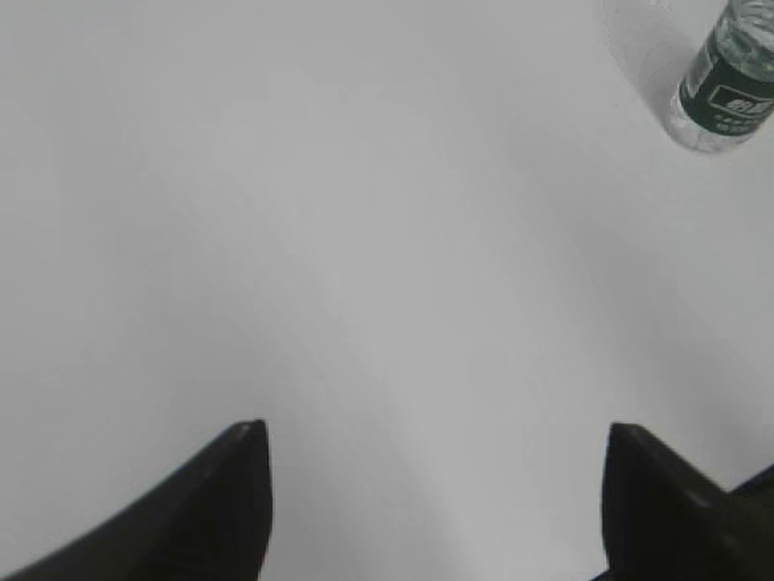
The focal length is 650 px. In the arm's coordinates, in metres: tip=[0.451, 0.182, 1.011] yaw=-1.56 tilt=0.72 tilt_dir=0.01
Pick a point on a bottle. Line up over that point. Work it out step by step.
Bottle: at (741, 73)
Where the gripper would land: (428, 513)
Gap right in the picture ≈ 0.174 m
Gap up in the picture ≈ 0.235 m
Picture right, in the arm's axes = (cos(yaw), sin(yaw)) = (cos(-1.56), sin(-1.56)) = (0.011, -1.000)
Picture up, in the arm's axes = (-sin(yaw), cos(yaw)) = (1.000, 0.011)
Move = gap right × picture right + gap up × picture up = 0.174 × (0.011, -1.000) + 0.235 × (1.000, 0.011) = (0.237, -0.171) m
Goal = tip + move = (0.451, 0.182) + (0.237, -0.171) = (0.688, 0.011) m
Distance to move = √(0.237² + (-0.171)²) = 0.292 m
Lined up already (within 0.02 m)? 0.292 ≥ 0.02, so no
